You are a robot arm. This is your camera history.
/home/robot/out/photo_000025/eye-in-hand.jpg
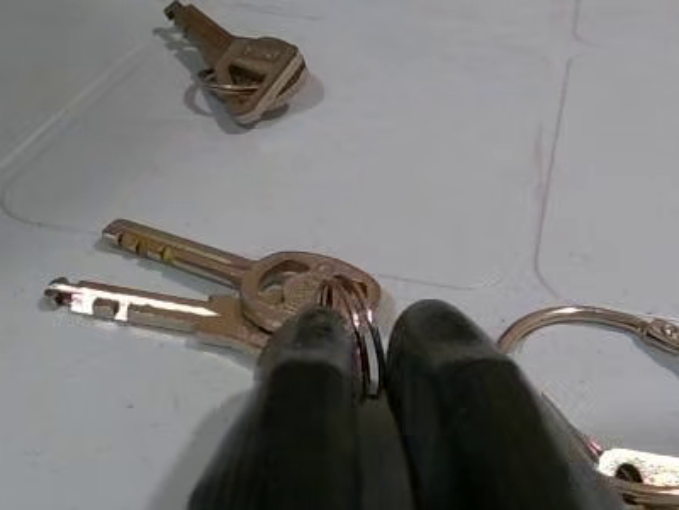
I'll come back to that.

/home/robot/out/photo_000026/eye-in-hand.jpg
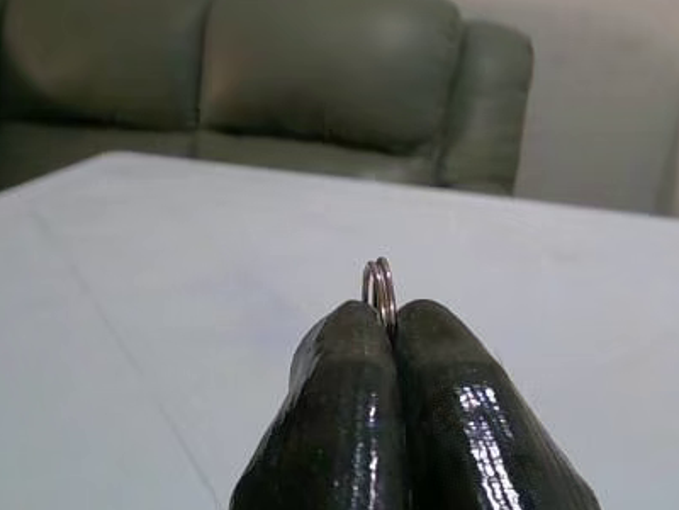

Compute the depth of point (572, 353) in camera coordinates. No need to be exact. 376 millimeters
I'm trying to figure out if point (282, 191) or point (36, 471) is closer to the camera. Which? Point (36, 471)
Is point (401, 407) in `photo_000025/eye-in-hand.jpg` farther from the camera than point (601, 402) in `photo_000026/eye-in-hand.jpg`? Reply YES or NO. NO
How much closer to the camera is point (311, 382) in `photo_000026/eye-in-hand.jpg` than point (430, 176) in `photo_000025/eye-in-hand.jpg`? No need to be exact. 82 millimeters
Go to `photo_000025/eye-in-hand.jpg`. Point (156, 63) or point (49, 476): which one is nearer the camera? Point (49, 476)
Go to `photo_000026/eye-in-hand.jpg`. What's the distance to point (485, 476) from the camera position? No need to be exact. 60 millimeters
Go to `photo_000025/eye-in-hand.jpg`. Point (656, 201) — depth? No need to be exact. 152 millimeters
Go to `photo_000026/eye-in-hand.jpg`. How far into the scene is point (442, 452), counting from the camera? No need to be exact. 63 millimeters
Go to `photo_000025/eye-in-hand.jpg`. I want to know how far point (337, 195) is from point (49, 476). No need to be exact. 78 millimeters
